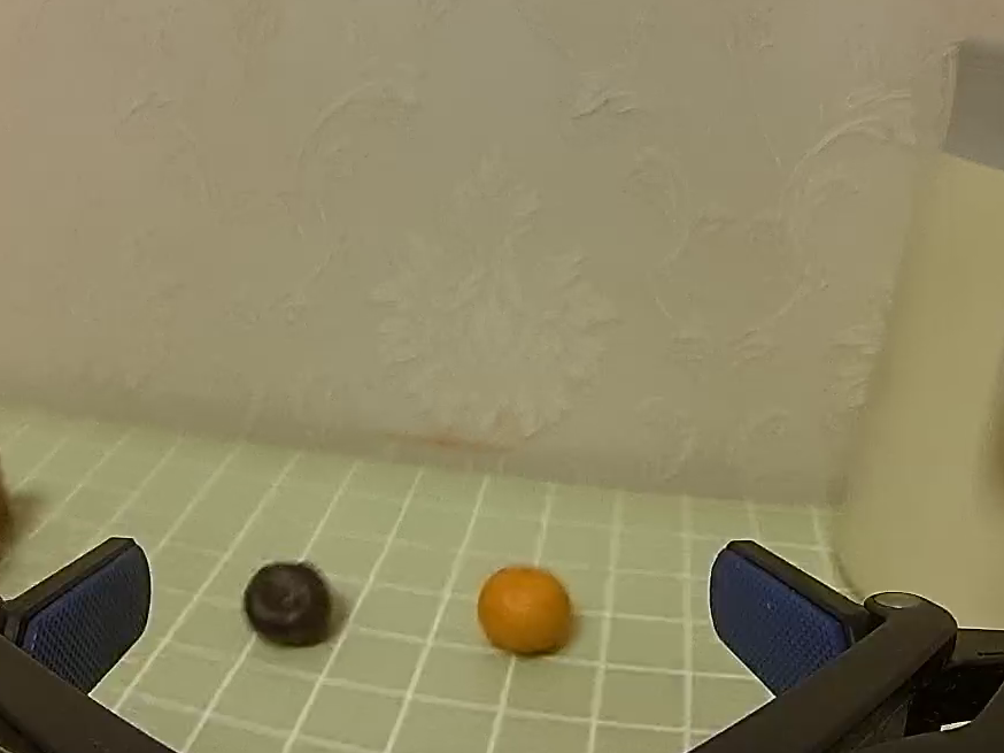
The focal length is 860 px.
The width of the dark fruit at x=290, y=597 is 4.0 cm.
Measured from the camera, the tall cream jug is 29.7 cm away.
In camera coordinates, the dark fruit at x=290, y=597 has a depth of 36.3 cm.
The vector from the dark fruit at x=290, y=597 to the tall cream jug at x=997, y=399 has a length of 31.4 cm.
